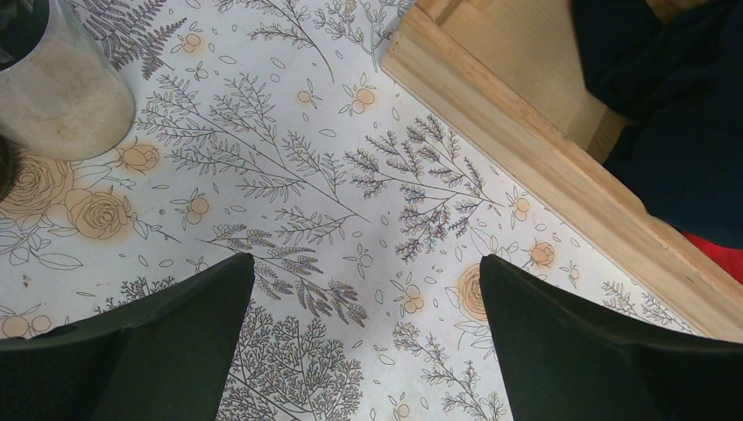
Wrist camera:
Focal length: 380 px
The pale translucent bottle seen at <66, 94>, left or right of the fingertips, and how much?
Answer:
133 mm left
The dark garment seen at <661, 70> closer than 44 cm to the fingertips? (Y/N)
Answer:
Y
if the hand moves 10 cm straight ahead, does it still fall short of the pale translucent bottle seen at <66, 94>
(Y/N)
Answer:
N
